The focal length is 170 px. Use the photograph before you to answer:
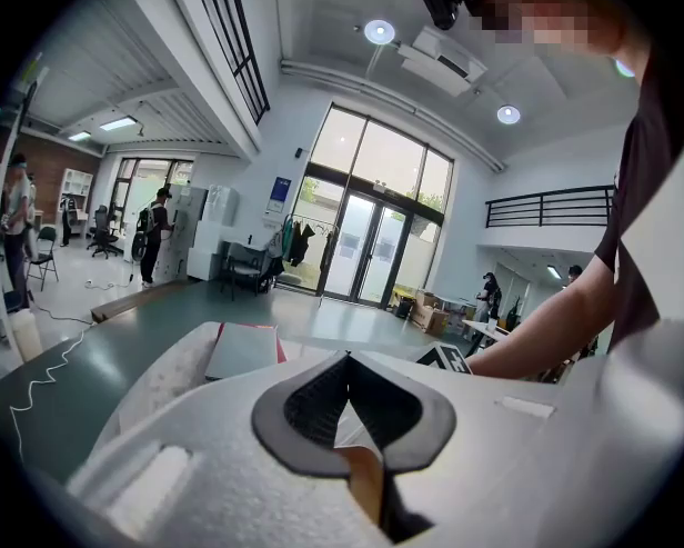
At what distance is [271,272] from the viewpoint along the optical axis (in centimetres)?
289.5

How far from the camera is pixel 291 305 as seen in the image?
107.76 inches

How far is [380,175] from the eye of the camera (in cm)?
334.8

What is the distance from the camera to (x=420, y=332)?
3.005 m

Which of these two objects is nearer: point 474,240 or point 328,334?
point 328,334

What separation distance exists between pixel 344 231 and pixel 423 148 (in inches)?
119.64

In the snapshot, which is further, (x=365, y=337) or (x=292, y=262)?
(x=292, y=262)

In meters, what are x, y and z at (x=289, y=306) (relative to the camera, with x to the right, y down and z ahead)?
(-0.864, 0.531, 2.665)

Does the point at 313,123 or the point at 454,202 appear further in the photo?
the point at 454,202

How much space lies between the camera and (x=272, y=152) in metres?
2.676

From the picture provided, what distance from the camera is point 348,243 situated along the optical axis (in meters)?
3.532

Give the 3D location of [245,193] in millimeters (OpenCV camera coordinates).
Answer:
(-1827, -1508, 2745)

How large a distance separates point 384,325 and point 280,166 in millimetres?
3601

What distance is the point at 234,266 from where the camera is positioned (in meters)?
2.332

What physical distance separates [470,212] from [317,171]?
12.886ft

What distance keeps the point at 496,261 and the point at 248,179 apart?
22.041ft

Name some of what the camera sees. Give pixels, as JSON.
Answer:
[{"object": "tan strip", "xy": [364, 479]}]

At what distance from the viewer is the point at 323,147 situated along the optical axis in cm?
304.5
